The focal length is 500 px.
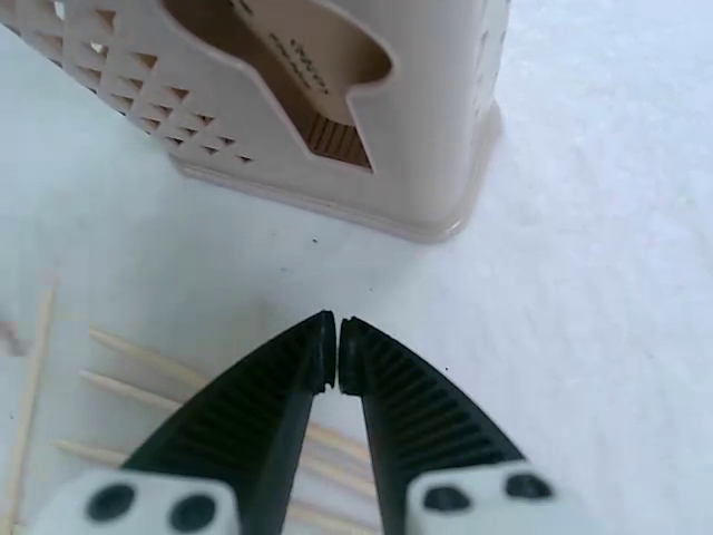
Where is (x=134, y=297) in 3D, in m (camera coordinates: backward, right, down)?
(-0.230, -0.098, 0.017)

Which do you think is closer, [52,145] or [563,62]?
[563,62]

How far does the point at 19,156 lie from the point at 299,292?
7.09 inches

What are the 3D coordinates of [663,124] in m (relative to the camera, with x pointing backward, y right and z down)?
(-0.196, 0.121, -0.053)

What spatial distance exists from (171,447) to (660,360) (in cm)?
16.6

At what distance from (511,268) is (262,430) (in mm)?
134

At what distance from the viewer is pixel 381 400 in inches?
4.12

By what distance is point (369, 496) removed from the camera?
0.618ft

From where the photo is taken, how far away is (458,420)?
9.5 cm

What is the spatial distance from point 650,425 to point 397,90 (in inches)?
5.81

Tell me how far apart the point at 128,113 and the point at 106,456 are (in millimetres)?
141

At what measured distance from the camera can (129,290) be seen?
0.759 feet

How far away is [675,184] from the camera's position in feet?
0.624

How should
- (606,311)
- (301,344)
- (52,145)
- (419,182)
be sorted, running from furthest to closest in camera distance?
1. (52,145)
2. (606,311)
3. (419,182)
4. (301,344)

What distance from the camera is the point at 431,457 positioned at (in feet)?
0.282

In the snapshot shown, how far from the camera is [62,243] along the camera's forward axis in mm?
248

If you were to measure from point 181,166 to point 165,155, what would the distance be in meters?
0.015

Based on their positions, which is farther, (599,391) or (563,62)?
(563,62)

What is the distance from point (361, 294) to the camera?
207 mm

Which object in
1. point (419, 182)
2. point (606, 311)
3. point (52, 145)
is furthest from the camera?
point (52, 145)

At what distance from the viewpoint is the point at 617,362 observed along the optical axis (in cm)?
18.0

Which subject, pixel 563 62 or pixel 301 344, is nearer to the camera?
pixel 301 344

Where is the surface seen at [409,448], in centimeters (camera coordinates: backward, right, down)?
(-8.9, 1.0, 3.3)
